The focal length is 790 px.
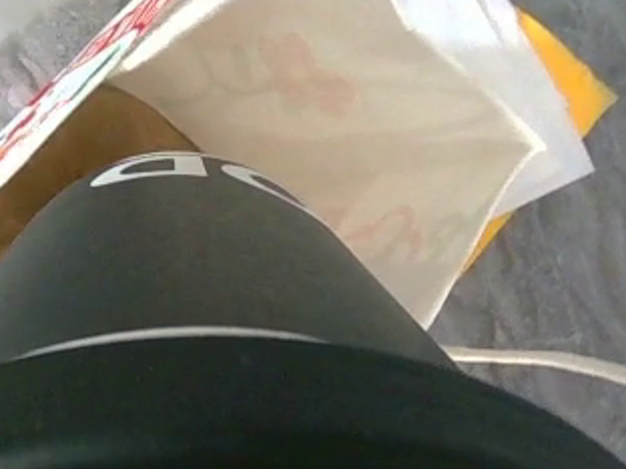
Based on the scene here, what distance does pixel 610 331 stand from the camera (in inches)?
24.83

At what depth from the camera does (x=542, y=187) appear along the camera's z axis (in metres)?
0.496

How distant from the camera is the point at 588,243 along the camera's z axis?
621 millimetres

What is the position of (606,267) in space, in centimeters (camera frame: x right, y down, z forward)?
(21.8, 2.6, 62.9)

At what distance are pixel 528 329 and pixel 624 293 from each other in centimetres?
9.8

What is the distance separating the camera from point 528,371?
589 mm

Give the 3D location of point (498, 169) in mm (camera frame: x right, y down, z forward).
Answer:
(51, -18, 232)

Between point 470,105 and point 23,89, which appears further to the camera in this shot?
point 23,89

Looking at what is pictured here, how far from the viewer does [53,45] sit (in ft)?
1.389

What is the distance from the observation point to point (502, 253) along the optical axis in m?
0.580

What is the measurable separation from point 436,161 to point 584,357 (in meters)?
0.424

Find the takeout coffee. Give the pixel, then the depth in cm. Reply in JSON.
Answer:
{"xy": [187, 381], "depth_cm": 4.9}

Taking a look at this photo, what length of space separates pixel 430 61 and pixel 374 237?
5.5cm

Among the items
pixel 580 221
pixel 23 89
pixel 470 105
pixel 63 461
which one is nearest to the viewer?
pixel 63 461

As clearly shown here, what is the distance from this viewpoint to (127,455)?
45 millimetres

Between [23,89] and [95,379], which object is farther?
[23,89]

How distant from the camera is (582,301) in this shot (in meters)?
0.617
